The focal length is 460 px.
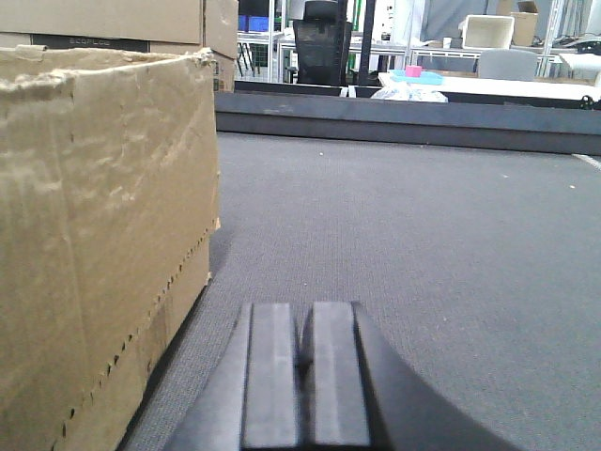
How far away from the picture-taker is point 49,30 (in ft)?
2.794

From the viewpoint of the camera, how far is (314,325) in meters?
0.099

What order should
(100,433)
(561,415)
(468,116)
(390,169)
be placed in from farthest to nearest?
(468,116)
(390,169)
(561,415)
(100,433)

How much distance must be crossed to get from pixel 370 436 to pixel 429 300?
37.5 centimetres

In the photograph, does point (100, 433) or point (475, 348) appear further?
point (475, 348)

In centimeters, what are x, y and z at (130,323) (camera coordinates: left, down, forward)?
(8.4, 5.7, 23.4)

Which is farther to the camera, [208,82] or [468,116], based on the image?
[468,116]

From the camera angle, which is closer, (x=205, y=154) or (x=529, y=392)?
(x=529, y=392)

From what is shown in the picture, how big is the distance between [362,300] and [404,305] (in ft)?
0.133

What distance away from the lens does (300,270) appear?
454 millimetres

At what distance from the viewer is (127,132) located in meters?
0.177

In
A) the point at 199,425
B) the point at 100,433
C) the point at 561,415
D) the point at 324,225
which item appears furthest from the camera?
the point at 324,225

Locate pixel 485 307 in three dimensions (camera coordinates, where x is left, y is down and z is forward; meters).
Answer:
(-0.163, 0.086, 0.411)

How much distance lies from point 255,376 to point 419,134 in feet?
3.581

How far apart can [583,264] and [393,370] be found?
50.1 cm

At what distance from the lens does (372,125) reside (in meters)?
1.111

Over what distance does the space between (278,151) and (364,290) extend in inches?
22.71

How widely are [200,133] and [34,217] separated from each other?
241 mm

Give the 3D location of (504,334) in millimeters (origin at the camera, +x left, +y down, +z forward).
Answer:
(-164, 99, 375)

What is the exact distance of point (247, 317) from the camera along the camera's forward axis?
104 mm

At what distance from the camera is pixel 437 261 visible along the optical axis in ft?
1.571

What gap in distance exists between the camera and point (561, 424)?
28.1 cm

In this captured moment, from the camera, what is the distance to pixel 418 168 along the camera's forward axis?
0.829m
